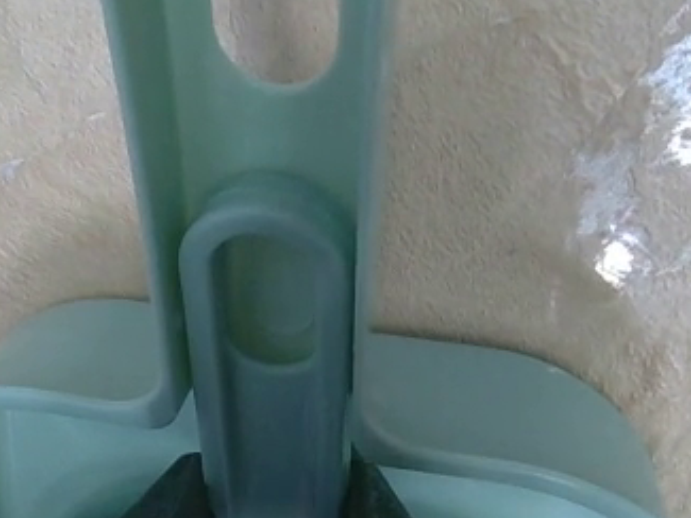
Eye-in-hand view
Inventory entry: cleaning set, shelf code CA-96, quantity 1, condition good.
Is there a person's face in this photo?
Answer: No, there isn't.
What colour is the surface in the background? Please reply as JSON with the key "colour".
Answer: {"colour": "beige"}
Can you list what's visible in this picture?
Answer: A green dustpan and a matching hand brush on a beige, textured surface, with the tips of dark gripper fingers at the bottom edge.
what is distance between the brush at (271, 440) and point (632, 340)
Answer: The Euclidean distance from the brush at (271, 440) to point (632, 340) measures 6.0 cm.
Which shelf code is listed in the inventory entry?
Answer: CA-96
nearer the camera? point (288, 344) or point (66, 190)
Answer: For point (288, 344) versus point (66, 190), closer to the camera is point (288, 344).
